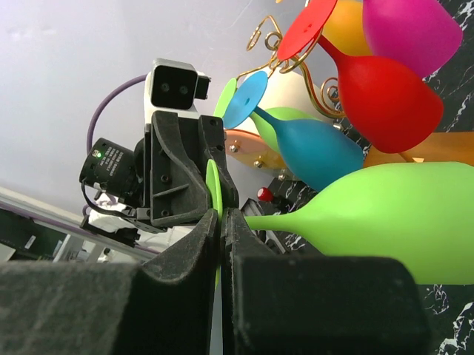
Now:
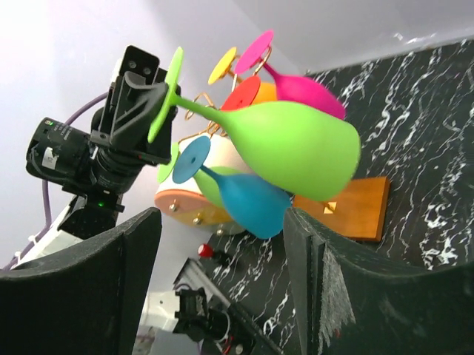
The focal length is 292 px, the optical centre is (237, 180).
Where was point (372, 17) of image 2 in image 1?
out of view
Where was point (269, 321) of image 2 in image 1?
hidden
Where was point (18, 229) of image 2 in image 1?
hidden
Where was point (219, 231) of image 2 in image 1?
[281, 176]
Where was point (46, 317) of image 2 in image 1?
on the gripper
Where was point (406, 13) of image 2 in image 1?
out of view
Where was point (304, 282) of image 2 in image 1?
on the gripper
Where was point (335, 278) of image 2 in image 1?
on the gripper
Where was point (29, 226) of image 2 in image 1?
hidden
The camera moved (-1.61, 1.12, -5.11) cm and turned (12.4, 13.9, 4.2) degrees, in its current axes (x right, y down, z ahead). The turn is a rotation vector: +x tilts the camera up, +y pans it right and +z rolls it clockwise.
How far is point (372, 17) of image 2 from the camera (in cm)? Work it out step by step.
In image 1: out of view, so can't triangulate
Estimated depth ≈ 67.1 cm
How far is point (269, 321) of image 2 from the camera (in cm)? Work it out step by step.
In image 1: hidden, so can't triangulate
Estimated depth ≈ 58.3 cm
